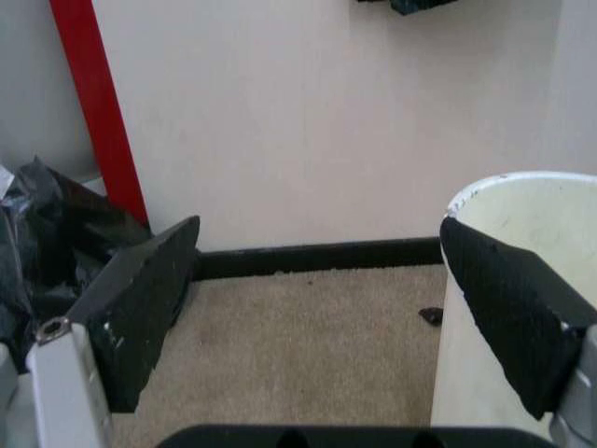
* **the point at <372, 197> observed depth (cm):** 61.0
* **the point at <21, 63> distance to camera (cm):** 68.5
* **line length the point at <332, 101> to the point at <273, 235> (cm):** 23.8
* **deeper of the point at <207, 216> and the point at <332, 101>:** point at <207, 216>
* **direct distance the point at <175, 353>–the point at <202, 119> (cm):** 32.1
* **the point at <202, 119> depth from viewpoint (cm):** 55.3
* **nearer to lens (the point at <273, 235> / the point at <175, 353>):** point at <175, 353>
